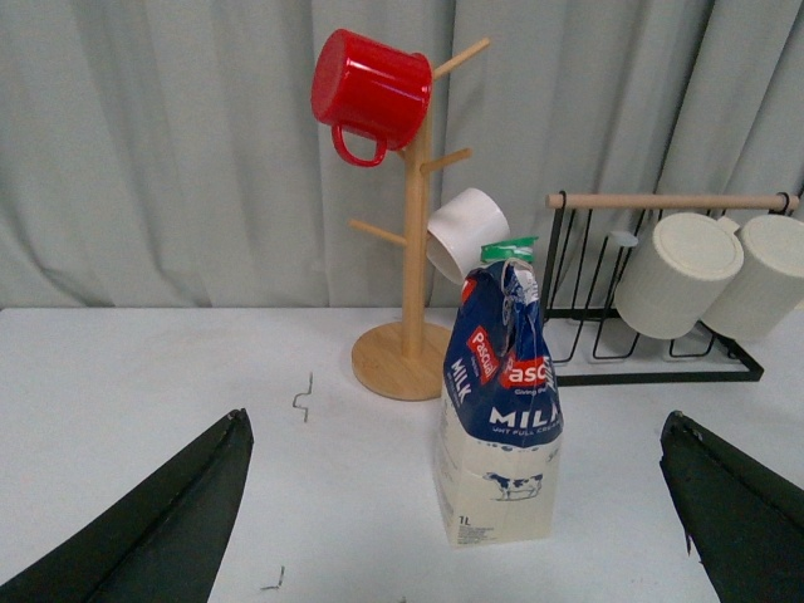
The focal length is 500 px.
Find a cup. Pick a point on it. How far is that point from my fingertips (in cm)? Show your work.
Where the fingertips would meet: pixel (446, 415), depth ≈ 10.2 cm
Cup: pixel (372, 88), depth ≈ 35.1 cm
Ahead = object depth - fingertip depth = 35.1 - 10.2 = 24.9 cm
Right of the fingertips ≈ -3.0 cm
Down from the fingertips ≈ -17.7 cm
Total distance = √(ahead² + right² + down²) = √(24.9² + (-3.0)² + (-17.7)²) = 30.7 cm
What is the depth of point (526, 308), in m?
0.258
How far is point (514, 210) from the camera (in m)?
0.549
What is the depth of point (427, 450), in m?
0.437
